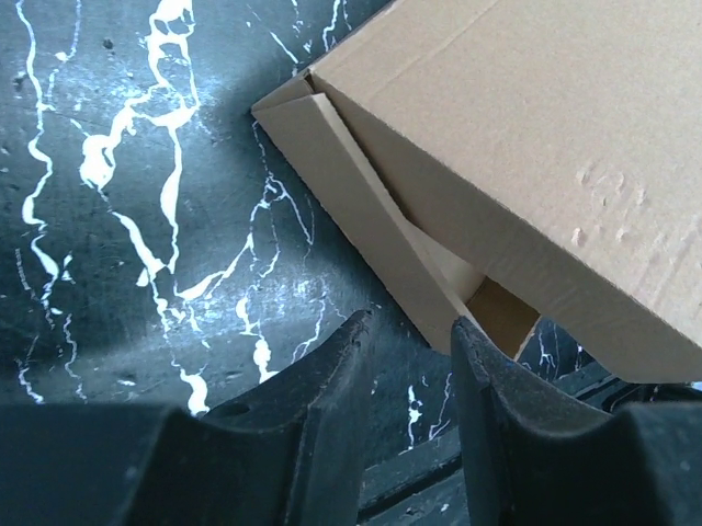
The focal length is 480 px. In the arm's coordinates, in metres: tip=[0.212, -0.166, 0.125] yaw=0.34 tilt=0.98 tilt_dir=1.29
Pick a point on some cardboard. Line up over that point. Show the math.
Cardboard: at (631, 148)
Spot straight below the gripper: (264, 280)
Error right in the image: about 0.088 m
Error up in the image: about 0.059 m
Image right, in the arm's axes = (cos(yaw), sin(yaw)) = (cos(0.34), sin(0.34)) = (0.943, 0.333)
Image up, in the arm's axes = (-sin(yaw), cos(yaw)) = (-0.333, 0.943)
Move = error right * image right + error up * image up = 0.088 * (0.943, 0.333) + 0.059 * (-0.333, 0.943) = (0.063, 0.085) m
Target = tip + move = (0.212, -0.166) + (0.063, 0.085) = (0.275, -0.081) m
Length of the move = sqrt(0.063^2 + 0.085^2) = 0.106 m
Already lined up (within 0.02 m)? 0.106 >= 0.02, so no
